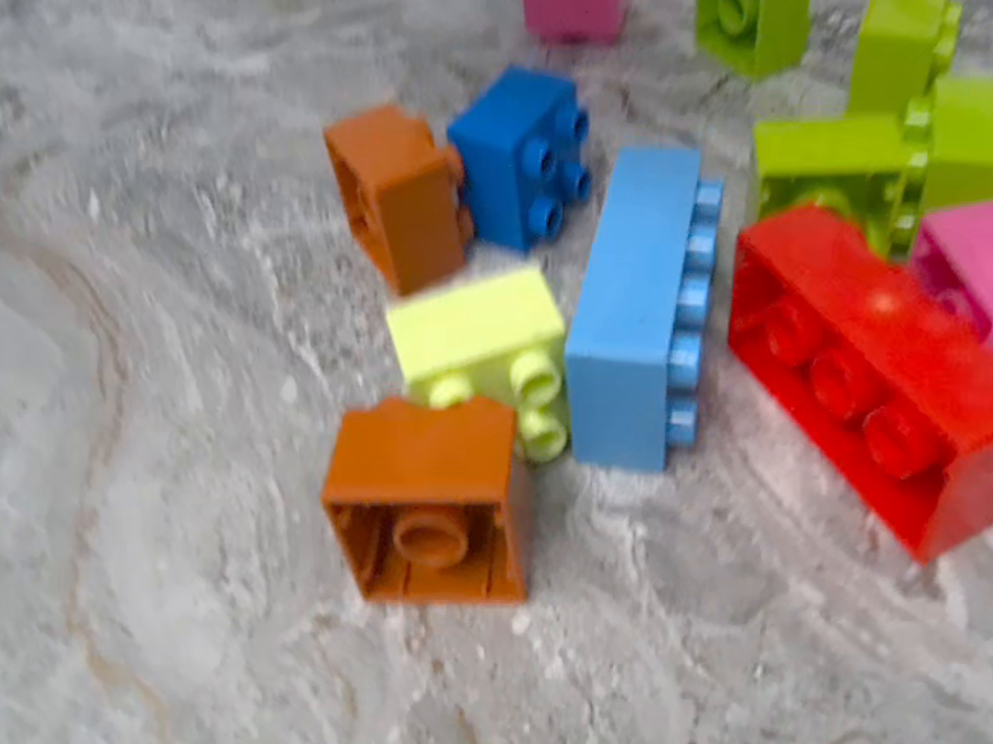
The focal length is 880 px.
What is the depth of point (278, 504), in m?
0.18
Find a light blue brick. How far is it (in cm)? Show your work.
Pixel: (649, 275)
Endpoints: (622, 466), (658, 149)
Size in pixels = √((658 − 622)² + (466 − 149)²) = 319 px
Real size ≈ 6.6 cm
Distance = focal length × real size ÷ size in pixels = 880 × 6.6 ÷ 319 = 18.2 cm
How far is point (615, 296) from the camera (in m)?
0.17
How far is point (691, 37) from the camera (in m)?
0.29
